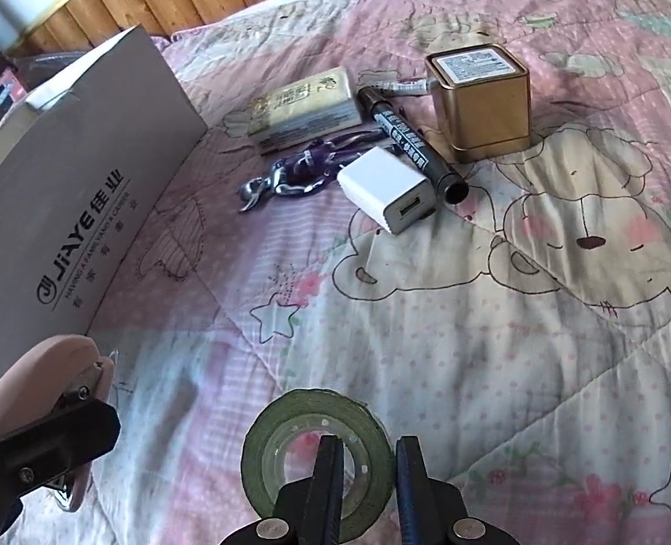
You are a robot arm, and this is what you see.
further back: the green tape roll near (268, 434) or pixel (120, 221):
pixel (120, 221)
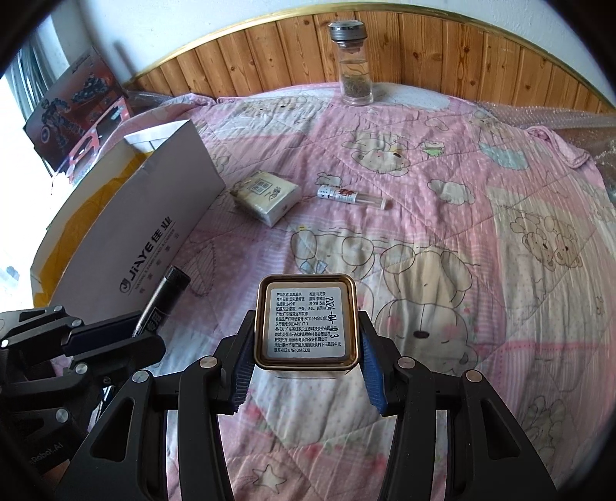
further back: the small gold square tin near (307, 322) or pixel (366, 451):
pixel (366, 451)
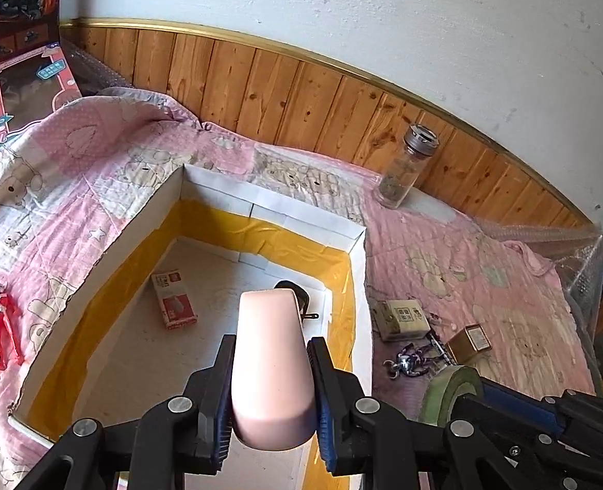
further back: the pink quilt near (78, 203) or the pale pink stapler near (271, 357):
pink quilt
